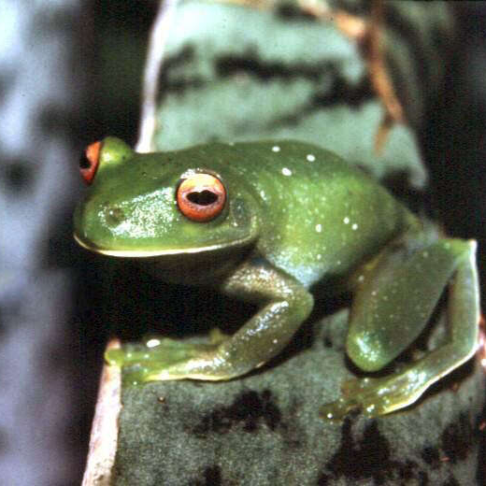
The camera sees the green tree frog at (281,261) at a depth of 0.153 meters.
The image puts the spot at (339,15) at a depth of 0.186 meters.
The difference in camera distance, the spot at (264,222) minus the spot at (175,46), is -0.026 meters.
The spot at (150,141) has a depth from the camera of 0.165 meters.
